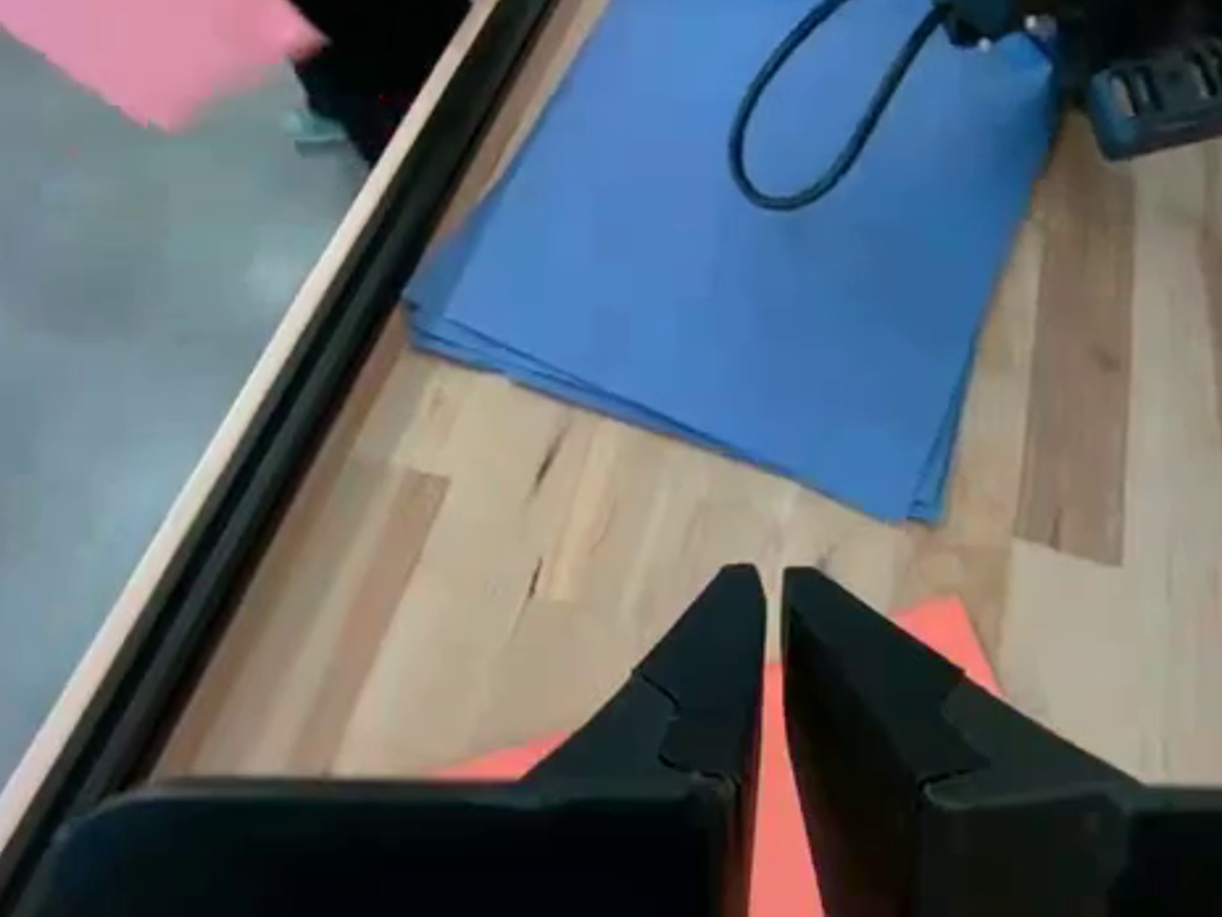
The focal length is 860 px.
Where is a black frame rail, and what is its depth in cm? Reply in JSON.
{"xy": [114, 744], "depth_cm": 27.4}
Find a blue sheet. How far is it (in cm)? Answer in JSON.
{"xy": [765, 333], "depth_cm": 37.5}
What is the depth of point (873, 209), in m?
0.411
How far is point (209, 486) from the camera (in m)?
0.319
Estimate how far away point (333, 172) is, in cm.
155.6
